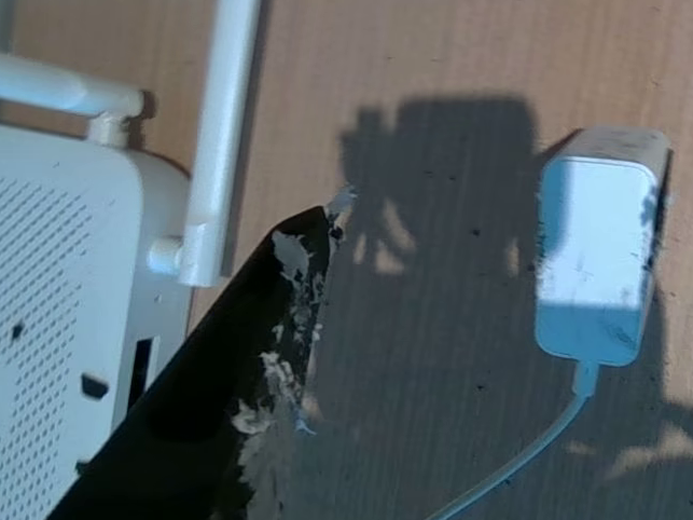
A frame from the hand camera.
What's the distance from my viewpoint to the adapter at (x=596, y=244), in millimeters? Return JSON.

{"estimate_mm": 156}

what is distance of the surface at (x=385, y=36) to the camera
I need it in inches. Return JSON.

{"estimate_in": 10.2}

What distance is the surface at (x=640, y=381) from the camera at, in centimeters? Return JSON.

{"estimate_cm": 22.2}

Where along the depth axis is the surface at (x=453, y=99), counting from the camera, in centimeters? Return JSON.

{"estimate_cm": 24.9}

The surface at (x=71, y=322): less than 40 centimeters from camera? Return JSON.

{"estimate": true}

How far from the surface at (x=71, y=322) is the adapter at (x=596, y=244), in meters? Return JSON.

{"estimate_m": 0.195}

